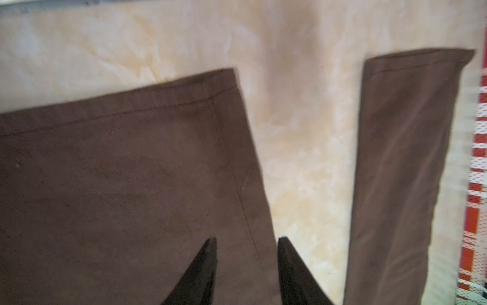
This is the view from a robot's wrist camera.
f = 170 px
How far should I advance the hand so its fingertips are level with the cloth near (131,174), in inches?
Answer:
The cloth near (131,174) is 2.1 in ahead.
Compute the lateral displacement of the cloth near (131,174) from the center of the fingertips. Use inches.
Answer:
3.7 in left to line up with the cloth near (131,174).
